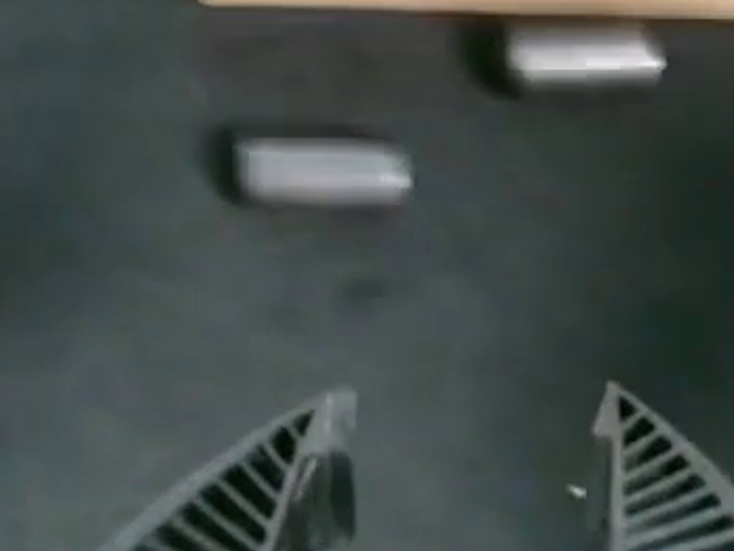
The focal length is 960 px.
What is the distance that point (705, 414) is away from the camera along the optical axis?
23.7 centimetres

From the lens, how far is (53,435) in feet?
0.742

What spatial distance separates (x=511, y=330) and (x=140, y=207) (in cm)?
9.4

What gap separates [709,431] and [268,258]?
0.118 meters

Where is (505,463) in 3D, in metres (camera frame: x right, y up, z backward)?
(0.034, -0.046, -0.233)

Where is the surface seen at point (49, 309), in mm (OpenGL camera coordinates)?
(-74, -8, -229)

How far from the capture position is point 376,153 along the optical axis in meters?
0.234

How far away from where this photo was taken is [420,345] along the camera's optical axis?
233mm

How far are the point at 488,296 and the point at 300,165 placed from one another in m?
0.056

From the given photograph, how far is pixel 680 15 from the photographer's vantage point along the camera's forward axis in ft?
0.830

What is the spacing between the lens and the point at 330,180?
0.762 feet

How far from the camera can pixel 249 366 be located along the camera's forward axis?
230mm

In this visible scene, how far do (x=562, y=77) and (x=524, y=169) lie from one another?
2.6 cm

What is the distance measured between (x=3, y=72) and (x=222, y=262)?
0.221 feet

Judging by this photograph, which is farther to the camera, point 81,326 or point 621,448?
point 81,326

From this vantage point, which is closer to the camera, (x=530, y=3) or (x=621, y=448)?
(x=621, y=448)

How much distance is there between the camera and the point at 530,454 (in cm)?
23.3

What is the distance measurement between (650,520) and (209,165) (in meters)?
0.160

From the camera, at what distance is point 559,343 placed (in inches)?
9.28

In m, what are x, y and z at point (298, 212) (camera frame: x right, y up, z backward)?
(-0.017, 0.015, -0.235)
